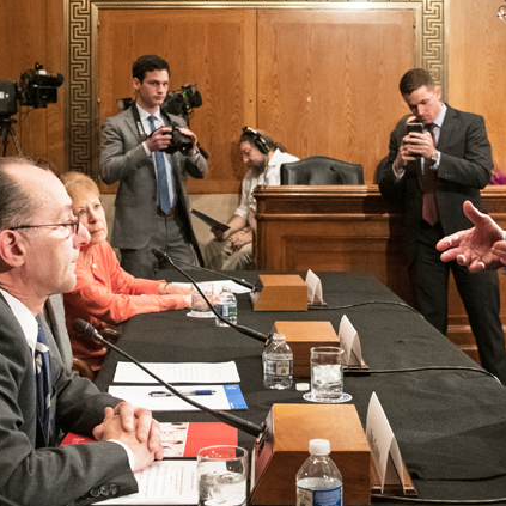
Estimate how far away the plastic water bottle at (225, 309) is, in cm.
313.8
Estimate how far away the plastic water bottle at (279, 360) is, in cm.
227.3
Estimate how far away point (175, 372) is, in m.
2.398
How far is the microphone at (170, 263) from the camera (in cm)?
379.8
